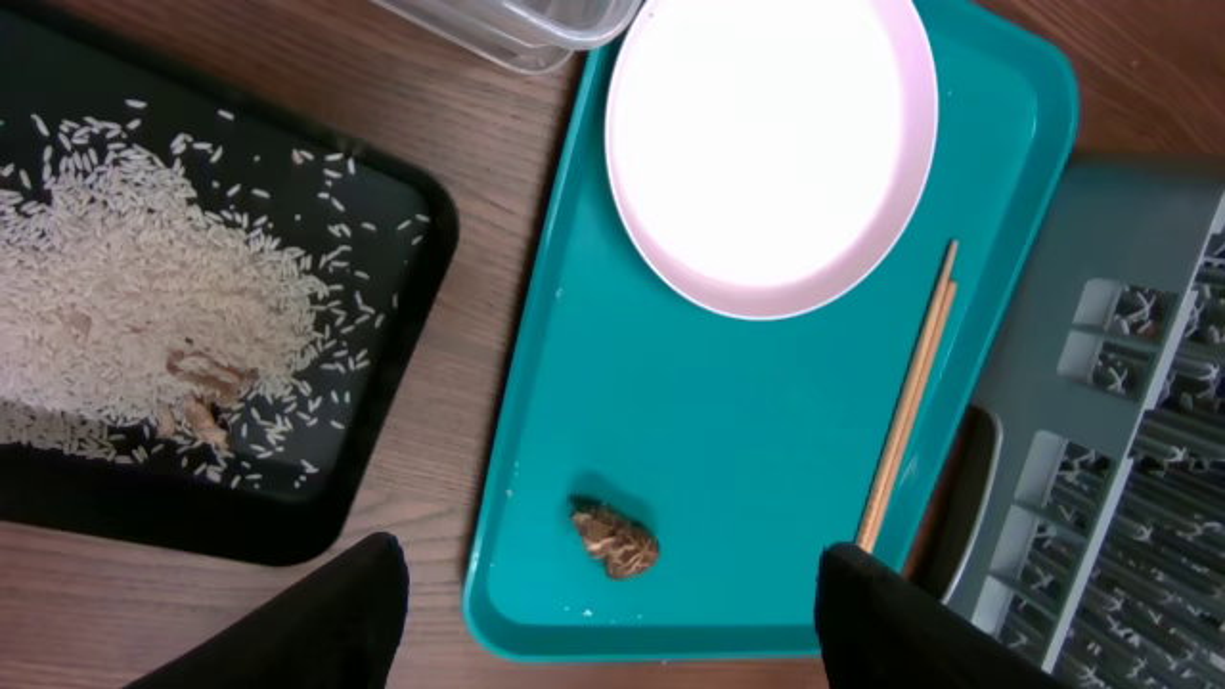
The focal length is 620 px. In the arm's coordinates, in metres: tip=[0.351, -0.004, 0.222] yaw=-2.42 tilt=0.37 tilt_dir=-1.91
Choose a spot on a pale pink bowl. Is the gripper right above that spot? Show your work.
Pale pink bowl: pixel (772, 121)
Going straight down, the gripper lands at: (462, 291)
Offset right in the picture ~ 0.161 m
Offset up in the picture ~ 0.083 m
Picture right, in the arm's axes = (cos(yaw), sin(yaw)) = (cos(-2.42), sin(-2.42)) = (-0.751, -0.661)
Picture up, in the arm's axes = (-sin(yaw), cos(yaw)) = (0.661, -0.751)
Move = offset right * picture right + offset up * picture up = 0.161 * (-0.751, -0.661) + 0.083 * (0.661, -0.751) = (-0.066, -0.169) m
New position = tip + move = (0.351, -0.004) + (-0.066, -0.169) = (0.285, -0.173) m
Distance to move = sqrt((-0.066)**2 + (-0.169)**2) = 0.181 m
Lined up (within 0.02 m)? 0.181 >= 0.02, so no
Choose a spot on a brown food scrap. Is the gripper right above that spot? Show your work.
Brown food scrap: pixel (619, 542)
Going straight down, the gripper lands at: (462, 291)
Offset right in the picture ~ 0.074 m
Offset up in the picture ~ -0.138 m
Picture right, in the arm's axes = (cos(yaw), sin(yaw)) = (cos(-2.42), sin(-2.42)) = (-0.751, -0.661)
Picture up, in the arm's axes = (-sin(yaw), cos(yaw)) = (0.661, -0.751)
Move = offset right * picture right + offset up * picture up = 0.074 * (-0.751, -0.661) + (-0.138) * (0.661, -0.751) = (-0.147, 0.055) m
New position = tip + move = (0.351, -0.004) + (-0.147, 0.055) = (0.204, 0.051) m
Distance to move = sqrt((-0.147)**2 + 0.055**2) = 0.157 m
Lined up (within 0.02 m)? 0.157 >= 0.02, so no
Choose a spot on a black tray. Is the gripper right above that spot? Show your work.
Black tray: pixel (79, 69)
Going straight down, the gripper lands at: (462, 291)
Offset right in the picture ~ -0.136 m
Offset up in the picture ~ 0.092 m
Picture right, in the arm's axes = (cos(yaw), sin(yaw)) = (cos(-2.42), sin(-2.42)) = (-0.751, -0.661)
Picture up, in the arm's axes = (-sin(yaw), cos(yaw)) = (0.661, -0.751)
Move = offset right * picture right + offset up * picture up = -0.136 * (-0.751, -0.661) + 0.092 * (0.661, -0.751) = (0.163, 0.021) m
New position = tip + move = (0.351, -0.004) + (0.163, 0.021) = (0.514, 0.017) m
Distance to move = sqrt(0.163**2 + 0.021**2) = 0.164 m
Lined up (within 0.02 m)? 0.164 >= 0.02, so no
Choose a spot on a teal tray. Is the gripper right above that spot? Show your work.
Teal tray: pixel (699, 418)
Going straight down, the gripper lands at: (462, 291)
Offset right in the picture ~ 0.131 m
Offset up in the picture ~ -0.082 m
Picture right, in the arm's axes = (cos(yaw), sin(yaw)) = (cos(-2.42), sin(-2.42)) = (-0.751, -0.661)
Picture up, in the arm's axes = (-sin(yaw), cos(yaw)) = (0.661, -0.751)
Move = offset right * picture right + offset up * picture up = 0.131 * (-0.751, -0.661) + (-0.082) * (0.661, -0.751) = (-0.153, -0.025) m
New position = tip + move = (0.351, -0.004) + (-0.153, -0.025) = (0.198, -0.029) m
Distance to move = sqrt((-0.153)**2 + (-0.025)**2) = 0.155 m
Lined up (within 0.02 m)? 0.155 >= 0.02, so no
